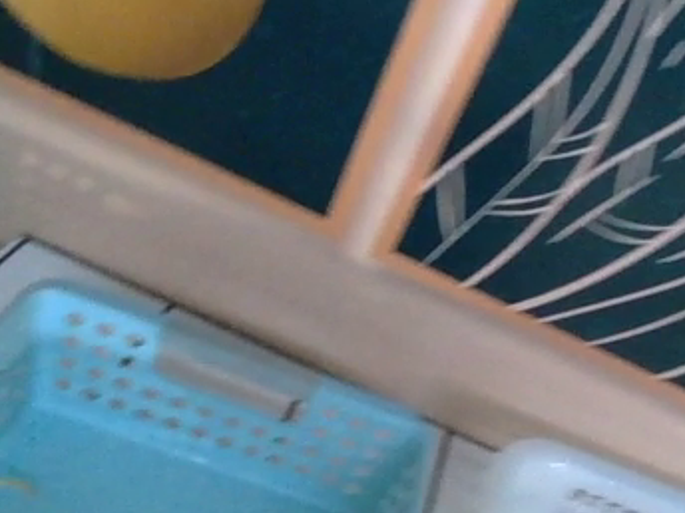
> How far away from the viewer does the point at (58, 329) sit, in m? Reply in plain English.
The camera's distance to the point at (58, 329) comes out to 0.404 m.
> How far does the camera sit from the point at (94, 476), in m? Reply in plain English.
The point at (94, 476) is at a depth of 0.417 m.
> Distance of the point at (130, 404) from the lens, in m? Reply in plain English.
From where the picture was taken, the point at (130, 404) is about 0.426 m away.
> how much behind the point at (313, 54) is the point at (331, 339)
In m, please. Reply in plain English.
How much farther the point at (331, 339) is than the point at (313, 54) from the camera: 0.093 m.
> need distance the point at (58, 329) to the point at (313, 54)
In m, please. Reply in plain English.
distance from the point at (58, 329) to the point at (313, 54) is roughly 0.185 m
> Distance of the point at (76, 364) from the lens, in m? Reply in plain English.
The point at (76, 364) lies at roughly 0.416 m from the camera.
